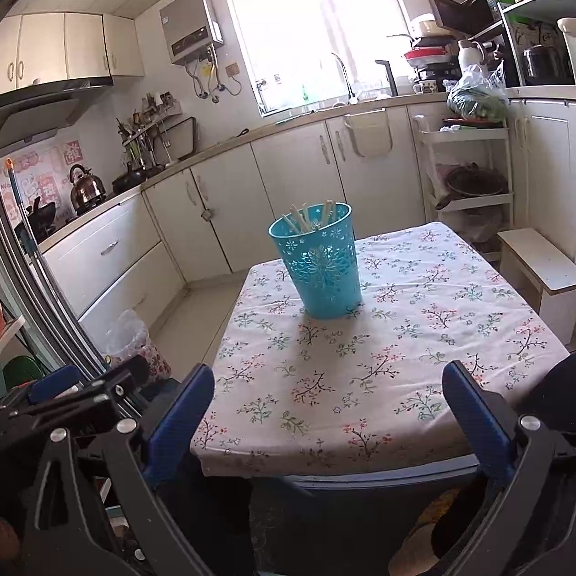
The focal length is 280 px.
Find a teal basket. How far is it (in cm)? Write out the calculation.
Position in the image: (319, 260)
Edges: (289, 272), (356, 255)
Span in pixels = sqrt((356 - 289)^2 + (272 - 255)^2) = 69 px
True span: about 10.4 cm
Distance = focal length * true span / span in pixels = 280 * 10.4 / 69 = 42.2 cm
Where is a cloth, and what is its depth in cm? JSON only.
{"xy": [345, 395], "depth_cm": 32.2}
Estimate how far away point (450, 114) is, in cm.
99.3
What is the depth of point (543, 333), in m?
0.287
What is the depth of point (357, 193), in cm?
126.8
